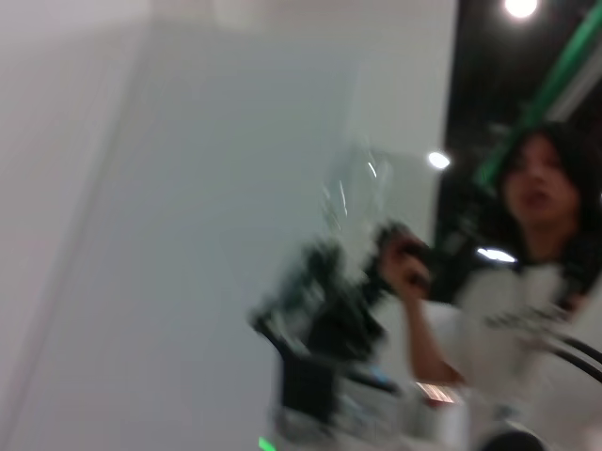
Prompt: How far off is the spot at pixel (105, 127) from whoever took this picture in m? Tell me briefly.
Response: Roughly 0.950 m.

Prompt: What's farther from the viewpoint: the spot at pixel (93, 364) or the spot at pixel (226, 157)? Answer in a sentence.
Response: The more distant is the spot at pixel (226, 157).

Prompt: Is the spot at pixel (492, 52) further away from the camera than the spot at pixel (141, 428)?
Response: yes

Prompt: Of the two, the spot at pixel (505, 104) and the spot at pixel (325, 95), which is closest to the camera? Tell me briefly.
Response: The spot at pixel (325, 95), by the look of it.

